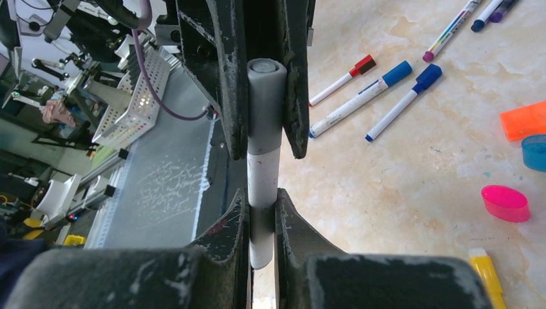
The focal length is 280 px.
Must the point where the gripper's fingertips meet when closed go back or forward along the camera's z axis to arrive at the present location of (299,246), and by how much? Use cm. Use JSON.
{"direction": "back", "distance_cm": 7.3}

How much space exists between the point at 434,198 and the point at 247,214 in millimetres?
210

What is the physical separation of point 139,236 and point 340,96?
1.531 ft

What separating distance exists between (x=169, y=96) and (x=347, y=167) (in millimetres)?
662

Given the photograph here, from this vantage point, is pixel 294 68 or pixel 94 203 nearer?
pixel 294 68

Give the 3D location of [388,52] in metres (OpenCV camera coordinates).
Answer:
(0.149, -0.135, 0.358)

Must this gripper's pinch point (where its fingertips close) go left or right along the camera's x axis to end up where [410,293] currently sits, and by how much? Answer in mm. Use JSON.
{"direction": "right", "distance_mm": 20}

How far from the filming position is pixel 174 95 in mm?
791

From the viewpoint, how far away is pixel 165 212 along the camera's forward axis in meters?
0.527

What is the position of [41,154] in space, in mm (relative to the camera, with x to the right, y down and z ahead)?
(-3168, -22, 3761)

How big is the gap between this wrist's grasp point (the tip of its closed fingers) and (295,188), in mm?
211

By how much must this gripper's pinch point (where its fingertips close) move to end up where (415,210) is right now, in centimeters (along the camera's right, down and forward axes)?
(13.4, 2.9, 10.4)

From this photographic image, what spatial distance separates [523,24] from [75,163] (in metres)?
4.450

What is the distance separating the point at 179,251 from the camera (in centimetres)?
3.5

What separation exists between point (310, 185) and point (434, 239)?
5.79 inches

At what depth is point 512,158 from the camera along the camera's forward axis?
223 millimetres

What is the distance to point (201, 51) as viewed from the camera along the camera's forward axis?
0.130 metres

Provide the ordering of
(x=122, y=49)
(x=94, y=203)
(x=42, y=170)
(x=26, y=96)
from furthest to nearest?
(x=42, y=170), (x=26, y=96), (x=122, y=49), (x=94, y=203)

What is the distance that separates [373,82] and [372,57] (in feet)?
0.196

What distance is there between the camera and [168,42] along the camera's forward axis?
140mm

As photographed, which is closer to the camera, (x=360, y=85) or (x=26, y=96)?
(x=360, y=85)

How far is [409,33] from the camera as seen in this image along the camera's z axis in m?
0.350

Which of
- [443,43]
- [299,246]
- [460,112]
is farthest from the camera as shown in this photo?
[443,43]

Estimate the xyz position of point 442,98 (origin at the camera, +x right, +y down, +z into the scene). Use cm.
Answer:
(17.4, -5.9, 28.3)

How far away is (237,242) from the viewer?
0.263 ft

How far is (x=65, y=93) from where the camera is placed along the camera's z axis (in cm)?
286.0

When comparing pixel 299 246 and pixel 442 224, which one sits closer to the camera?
pixel 299 246
